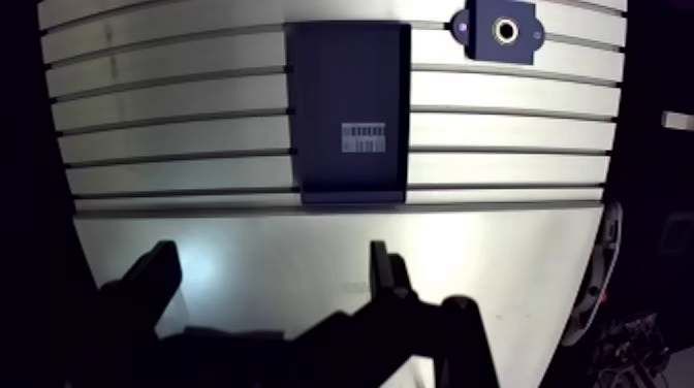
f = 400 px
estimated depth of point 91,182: 48.8 centimetres.
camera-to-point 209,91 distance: 44.0 centimetres.
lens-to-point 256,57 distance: 42.3 centimetres.
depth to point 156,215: 50.0 centimetres.
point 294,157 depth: 47.7 centimetres.
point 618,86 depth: 43.2 centimetres.
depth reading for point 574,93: 43.5 centimetres.
